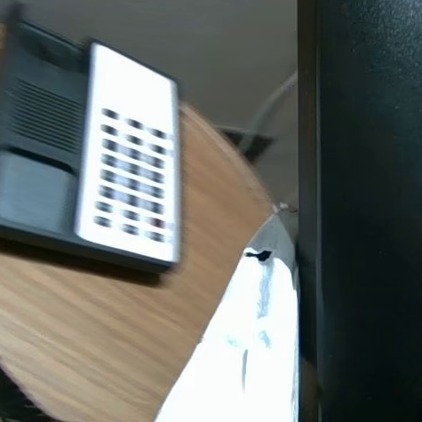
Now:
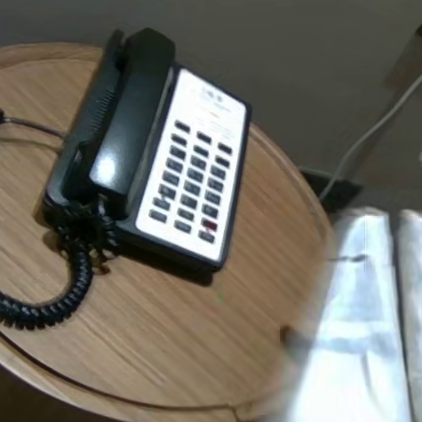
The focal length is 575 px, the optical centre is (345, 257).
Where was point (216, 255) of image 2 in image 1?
[170, 255]
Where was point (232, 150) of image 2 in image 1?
[165, 134]
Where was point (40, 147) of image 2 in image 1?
out of view
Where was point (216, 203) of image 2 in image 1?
[158, 197]
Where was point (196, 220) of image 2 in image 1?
[141, 219]
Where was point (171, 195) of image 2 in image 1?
[111, 194]
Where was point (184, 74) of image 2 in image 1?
[100, 50]
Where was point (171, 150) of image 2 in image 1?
[104, 144]
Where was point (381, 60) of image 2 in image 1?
[293, 12]
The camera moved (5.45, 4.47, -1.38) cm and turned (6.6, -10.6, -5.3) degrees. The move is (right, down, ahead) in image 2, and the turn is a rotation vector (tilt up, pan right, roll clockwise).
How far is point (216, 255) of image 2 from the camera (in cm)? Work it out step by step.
Same point in image 1: (170, 255)
Lens distortion: small
Without the rotation = (170, 255) rotated by (-6.6, 10.6, 5.3) degrees = (279, 310)
Parallax in x = 279 − 216 = 63 px
Pixels from centre = 279 − 345 = -66 px
Depth = (focal length × move right − pixels from centre × move ahead) ÷ parallax = (575 × 5.45 − (-66) × (-1.38)) ÷ 63 = (3133.75 − 91.08) ÷ 63 = 3042.67 ÷ 63 = 48.3 cm
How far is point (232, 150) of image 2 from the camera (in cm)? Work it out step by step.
Same point in image 1: (165, 134)
Lens distortion: small
Without the rotation = (165, 134) rotated by (-6.6, 10.6, 5.3) degrees = (287, 195)
Parallax in x = 287 − 232 = 55 px
Pixels from centre = 287 − 345 = -58 px
Depth = (focal length × move right − pixels from centre × move ahead) ÷ parallax = (575 × 5.45 − (-58) × (-1.38)) ÷ 55 = (3133.75 − 80.04) ÷ 55 = 3053.71 ÷ 55 = 55.5 cm
